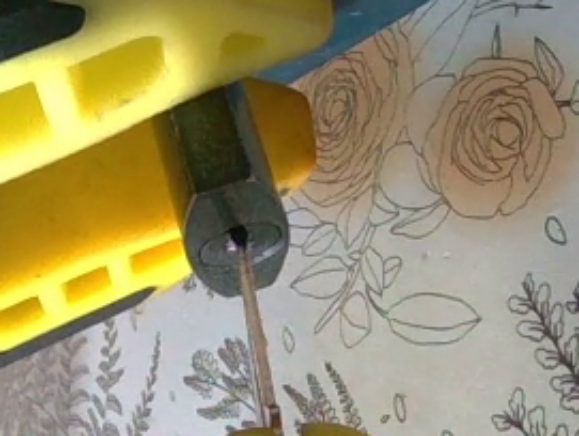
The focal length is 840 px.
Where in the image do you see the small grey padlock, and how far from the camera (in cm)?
(229, 208), 9.5 cm

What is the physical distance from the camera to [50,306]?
0.12 metres

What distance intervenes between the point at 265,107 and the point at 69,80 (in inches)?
1.73

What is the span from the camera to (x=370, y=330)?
5.83 inches

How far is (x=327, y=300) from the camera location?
15.9cm

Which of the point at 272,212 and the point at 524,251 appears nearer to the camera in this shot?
the point at 272,212

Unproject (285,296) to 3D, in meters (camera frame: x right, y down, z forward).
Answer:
(-0.001, 0.016, 0.171)

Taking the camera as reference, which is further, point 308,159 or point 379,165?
point 379,165

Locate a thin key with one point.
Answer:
(257, 357)

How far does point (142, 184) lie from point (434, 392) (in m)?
0.06

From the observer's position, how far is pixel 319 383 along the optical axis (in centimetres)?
15.8

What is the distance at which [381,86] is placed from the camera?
0.16 meters

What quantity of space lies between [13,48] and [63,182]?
0.04m

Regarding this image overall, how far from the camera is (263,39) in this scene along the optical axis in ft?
0.31

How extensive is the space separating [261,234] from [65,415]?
7.10 inches

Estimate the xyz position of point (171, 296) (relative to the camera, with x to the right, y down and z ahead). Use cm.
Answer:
(-3.0, 1.9, 21.3)

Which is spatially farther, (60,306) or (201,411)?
(201,411)

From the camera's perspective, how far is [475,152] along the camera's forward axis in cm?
13.3

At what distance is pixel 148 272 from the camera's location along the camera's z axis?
0.13m
